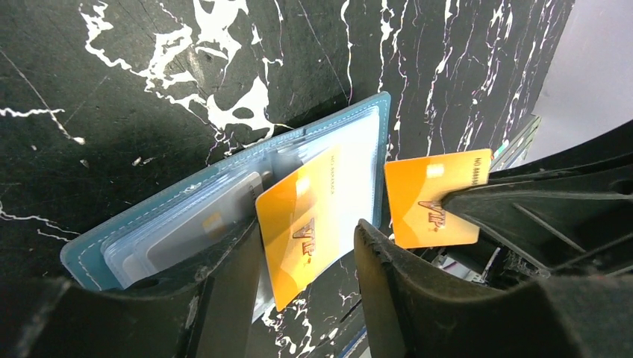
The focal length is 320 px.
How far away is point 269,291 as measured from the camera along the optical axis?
0.572 feet

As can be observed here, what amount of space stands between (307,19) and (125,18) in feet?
0.227

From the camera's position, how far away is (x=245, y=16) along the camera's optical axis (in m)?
0.112

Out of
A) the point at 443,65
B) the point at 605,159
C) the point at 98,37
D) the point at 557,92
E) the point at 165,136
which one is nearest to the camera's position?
the point at 98,37

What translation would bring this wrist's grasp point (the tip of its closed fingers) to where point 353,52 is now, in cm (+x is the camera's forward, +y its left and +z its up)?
(0.9, -2.3, 8.1)

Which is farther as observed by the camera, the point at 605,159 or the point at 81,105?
the point at 605,159

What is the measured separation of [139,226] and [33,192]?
3.2 cm

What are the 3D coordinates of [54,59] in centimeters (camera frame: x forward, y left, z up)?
(8.1, 6.5, 3.1)

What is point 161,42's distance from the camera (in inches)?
3.80

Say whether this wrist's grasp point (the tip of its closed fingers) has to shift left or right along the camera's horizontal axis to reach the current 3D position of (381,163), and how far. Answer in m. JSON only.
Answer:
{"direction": "right", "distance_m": 0.048}

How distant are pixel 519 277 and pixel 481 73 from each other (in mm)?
228

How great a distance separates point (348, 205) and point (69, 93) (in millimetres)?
139

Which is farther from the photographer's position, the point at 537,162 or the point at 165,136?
the point at 537,162

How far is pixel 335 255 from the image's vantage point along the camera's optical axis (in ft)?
0.658

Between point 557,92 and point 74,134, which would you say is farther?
point 557,92

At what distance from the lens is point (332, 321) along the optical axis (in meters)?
0.291

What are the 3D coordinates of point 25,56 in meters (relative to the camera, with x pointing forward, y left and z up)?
(0.077, 0.069, 0.030)

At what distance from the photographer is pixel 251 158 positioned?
138 millimetres

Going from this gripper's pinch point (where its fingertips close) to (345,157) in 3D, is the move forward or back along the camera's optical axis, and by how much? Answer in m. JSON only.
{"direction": "forward", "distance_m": 0.019}

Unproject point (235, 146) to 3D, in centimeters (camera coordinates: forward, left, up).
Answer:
(13.3, 3.1, 1.5)

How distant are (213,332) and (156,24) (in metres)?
0.087

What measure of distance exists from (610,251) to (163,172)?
0.727ft

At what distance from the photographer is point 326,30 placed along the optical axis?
0.140 m

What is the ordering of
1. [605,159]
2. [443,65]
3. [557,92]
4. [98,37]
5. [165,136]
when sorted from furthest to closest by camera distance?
[557,92]
[443,65]
[605,159]
[165,136]
[98,37]

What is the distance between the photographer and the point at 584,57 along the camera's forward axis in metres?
0.452

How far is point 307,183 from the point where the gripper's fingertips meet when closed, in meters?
0.017

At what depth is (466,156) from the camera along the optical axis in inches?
6.55
